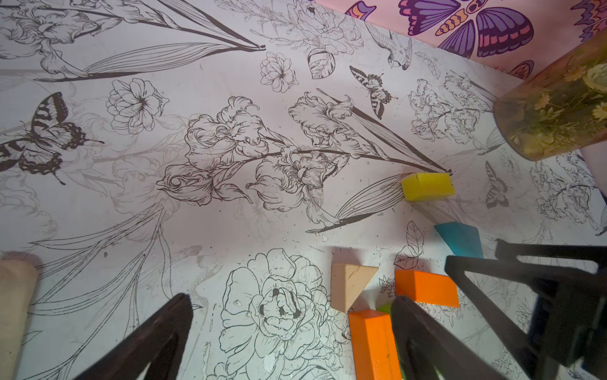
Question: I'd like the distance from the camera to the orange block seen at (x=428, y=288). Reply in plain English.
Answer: About 9.1 inches.

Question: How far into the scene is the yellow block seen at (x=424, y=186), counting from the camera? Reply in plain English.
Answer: Around 10.9 inches.

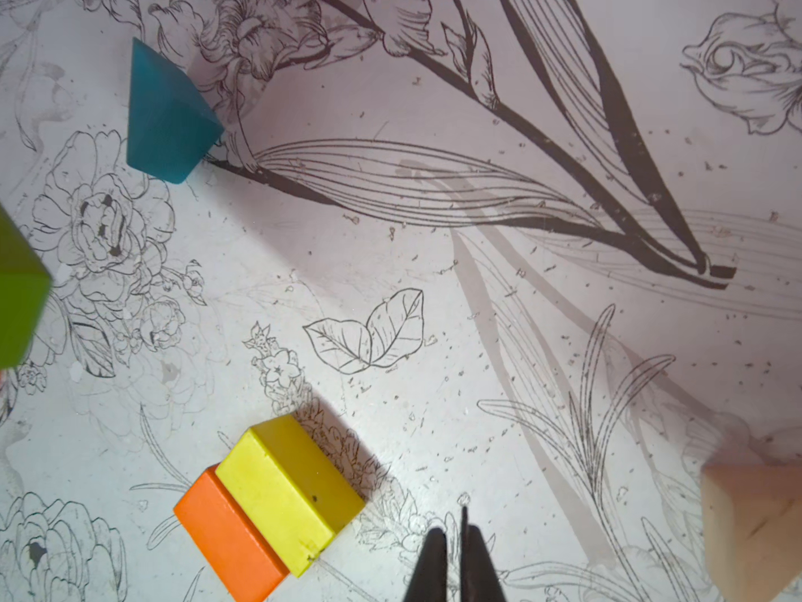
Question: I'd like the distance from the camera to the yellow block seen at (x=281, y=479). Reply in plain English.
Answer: About 6.6 inches.

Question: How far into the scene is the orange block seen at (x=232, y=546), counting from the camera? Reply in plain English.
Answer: Around 6.9 inches.

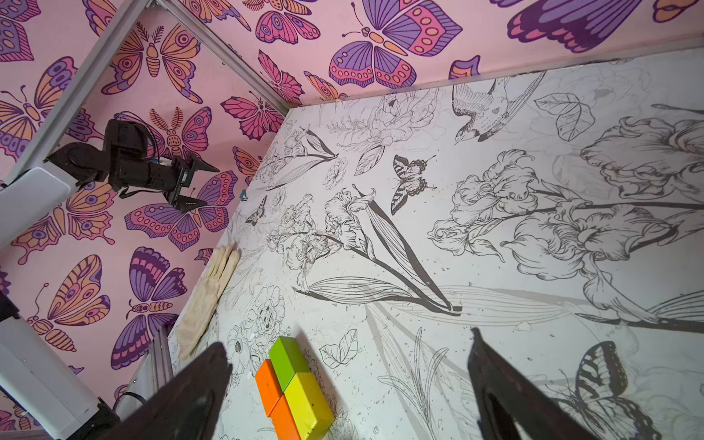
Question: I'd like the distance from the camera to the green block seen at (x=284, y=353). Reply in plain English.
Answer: About 13.3 inches.

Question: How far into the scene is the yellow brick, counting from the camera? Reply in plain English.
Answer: Around 10.9 inches.

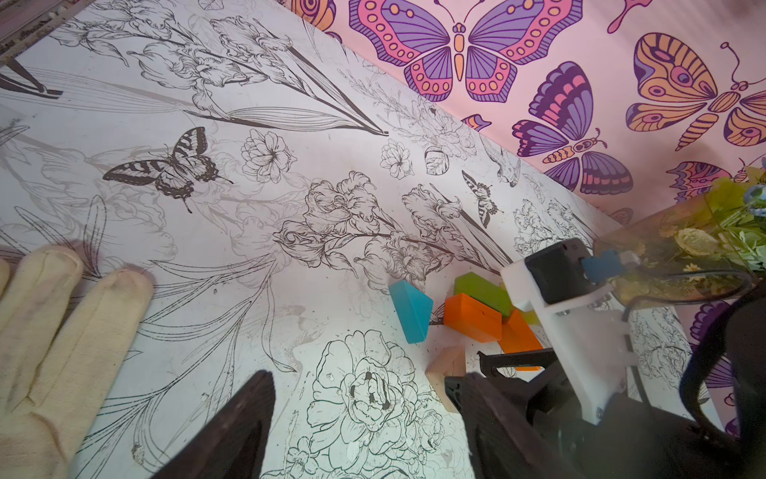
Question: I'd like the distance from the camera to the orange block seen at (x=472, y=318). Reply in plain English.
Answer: About 11.6 inches.

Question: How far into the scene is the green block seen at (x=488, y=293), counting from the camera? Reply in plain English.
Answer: Around 12.7 inches.

